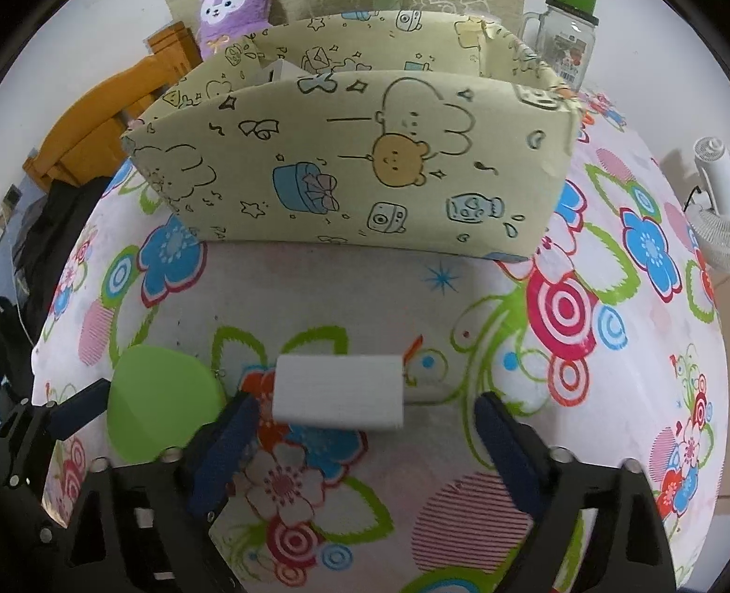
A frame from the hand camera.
Operator: Which one is closer up, the point at (469, 427) or the point at (219, 358)?
1. the point at (469, 427) 2. the point at (219, 358)
Robot: 1
Operator: What's the range from the camera to the point at (383, 450)?
1. 6.6 centimetres 2. 11.5 centimetres 3. 20.1 centimetres
Robot: 2
Operator: Measure how far the point at (376, 194) and the point at (219, 358) are from each other.
1. 21.5 centimetres 2. 40.4 centimetres 3. 11.5 centimetres
Robot: 3
